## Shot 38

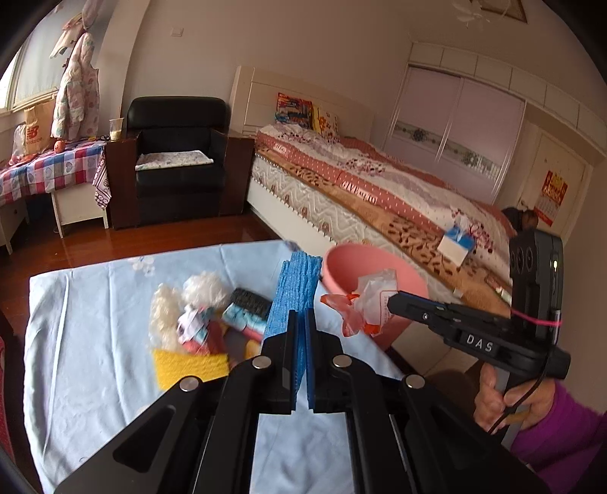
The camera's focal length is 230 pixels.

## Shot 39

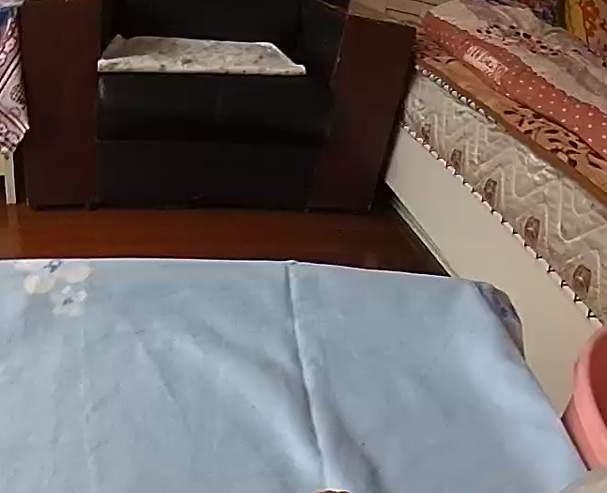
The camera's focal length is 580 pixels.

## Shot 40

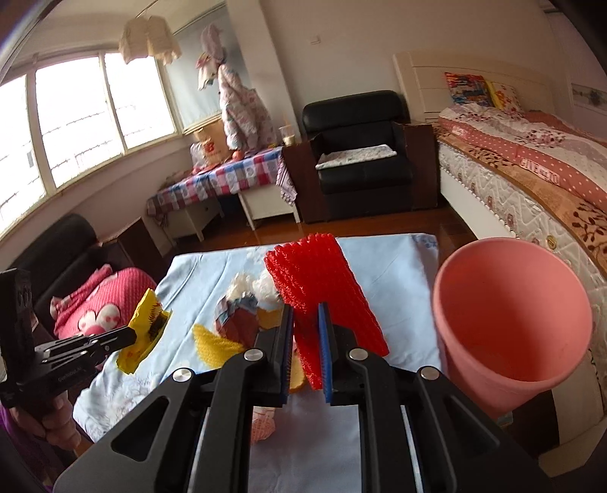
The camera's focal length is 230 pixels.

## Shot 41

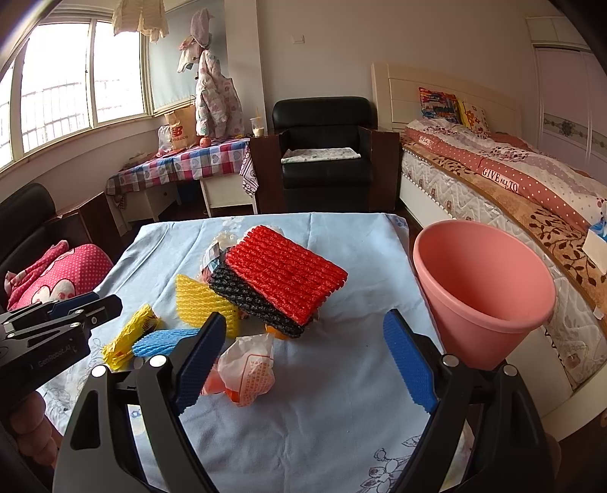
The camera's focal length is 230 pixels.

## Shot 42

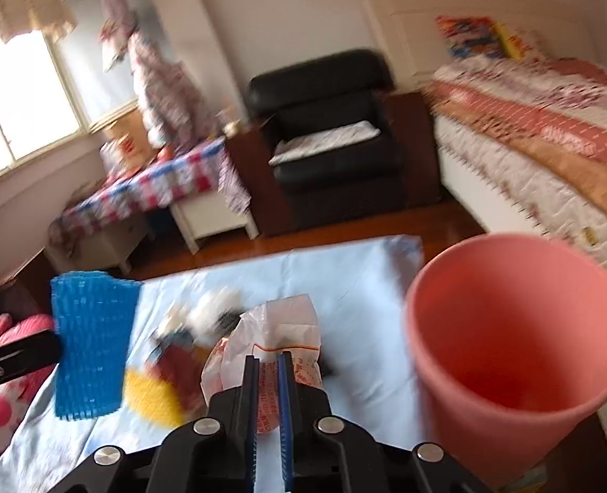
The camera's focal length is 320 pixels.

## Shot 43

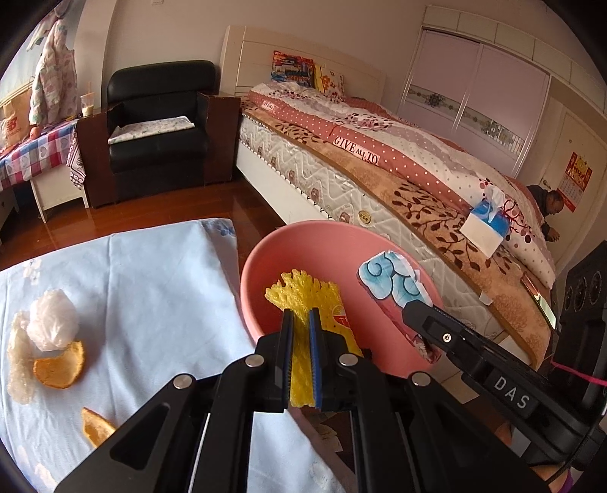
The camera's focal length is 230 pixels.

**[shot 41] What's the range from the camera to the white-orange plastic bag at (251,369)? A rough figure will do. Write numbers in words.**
one hundred fifty-five millimetres

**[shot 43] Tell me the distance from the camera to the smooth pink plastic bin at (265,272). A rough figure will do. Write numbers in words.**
two hundred forty-nine millimetres

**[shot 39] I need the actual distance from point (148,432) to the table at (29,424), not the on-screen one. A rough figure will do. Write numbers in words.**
sixty-one millimetres

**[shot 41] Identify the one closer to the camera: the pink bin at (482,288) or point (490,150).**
the pink bin at (482,288)

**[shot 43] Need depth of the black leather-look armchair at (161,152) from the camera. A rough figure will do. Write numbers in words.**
nine hundred fifty-three millimetres

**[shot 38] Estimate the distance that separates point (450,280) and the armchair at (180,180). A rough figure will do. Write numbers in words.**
one thousand three hundred seventy-two millimetres

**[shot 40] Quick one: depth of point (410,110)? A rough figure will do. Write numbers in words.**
one thousand four hundred sixty-six millimetres

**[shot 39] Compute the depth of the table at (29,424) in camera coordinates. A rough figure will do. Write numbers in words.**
two hundred forty-nine millimetres

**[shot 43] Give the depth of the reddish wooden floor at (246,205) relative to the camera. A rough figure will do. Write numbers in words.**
one thousand two hundred thirty-two millimetres

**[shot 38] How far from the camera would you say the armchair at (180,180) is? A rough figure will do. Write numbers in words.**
one thousand one hundred fifty-eight millimetres

